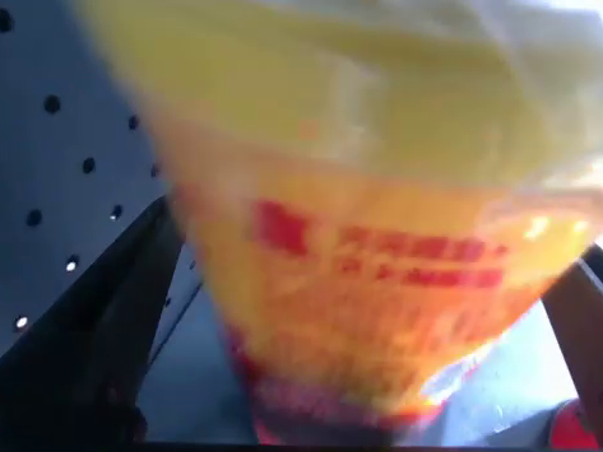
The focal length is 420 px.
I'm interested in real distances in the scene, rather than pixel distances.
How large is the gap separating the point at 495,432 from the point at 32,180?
22.6 cm

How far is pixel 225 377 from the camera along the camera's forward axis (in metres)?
0.222

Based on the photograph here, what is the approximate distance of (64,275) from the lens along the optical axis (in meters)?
0.152

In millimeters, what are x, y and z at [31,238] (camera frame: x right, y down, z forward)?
(-83, 4, 134)

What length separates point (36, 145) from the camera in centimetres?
12.7

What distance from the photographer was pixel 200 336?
0.235 metres

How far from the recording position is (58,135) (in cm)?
13.4

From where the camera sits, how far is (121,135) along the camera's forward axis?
0.162 metres

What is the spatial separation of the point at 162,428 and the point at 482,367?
0.170 m

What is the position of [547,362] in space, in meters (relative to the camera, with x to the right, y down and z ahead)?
(0.140, 0.077, 0.232)

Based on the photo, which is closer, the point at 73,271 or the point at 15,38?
the point at 15,38

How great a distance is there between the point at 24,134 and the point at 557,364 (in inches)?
10.66

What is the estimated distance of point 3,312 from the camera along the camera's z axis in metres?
0.130

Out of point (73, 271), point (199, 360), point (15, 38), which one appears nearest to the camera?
point (15, 38)

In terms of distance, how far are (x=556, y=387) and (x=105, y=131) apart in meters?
0.251

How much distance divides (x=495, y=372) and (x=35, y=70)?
244 millimetres

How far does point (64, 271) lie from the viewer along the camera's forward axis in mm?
152

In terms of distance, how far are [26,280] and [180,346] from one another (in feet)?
0.354

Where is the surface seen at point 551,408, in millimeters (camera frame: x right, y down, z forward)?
(132, 96, 215)

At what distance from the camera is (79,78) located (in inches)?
5.36

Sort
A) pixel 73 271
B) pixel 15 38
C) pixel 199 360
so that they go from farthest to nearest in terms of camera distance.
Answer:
pixel 199 360
pixel 73 271
pixel 15 38

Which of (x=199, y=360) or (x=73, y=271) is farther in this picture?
(x=199, y=360)
